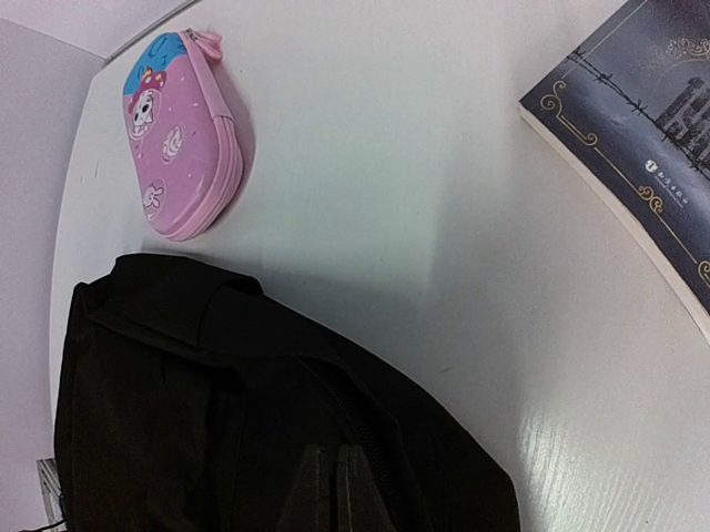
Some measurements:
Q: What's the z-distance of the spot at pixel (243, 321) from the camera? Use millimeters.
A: 202
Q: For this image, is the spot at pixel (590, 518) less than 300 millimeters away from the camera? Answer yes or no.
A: yes
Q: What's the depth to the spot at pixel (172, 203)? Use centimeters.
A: 24.2
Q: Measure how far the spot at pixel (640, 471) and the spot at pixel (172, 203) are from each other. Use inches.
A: 12.3
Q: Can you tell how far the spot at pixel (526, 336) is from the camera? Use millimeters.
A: 159
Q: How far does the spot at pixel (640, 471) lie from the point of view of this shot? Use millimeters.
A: 121
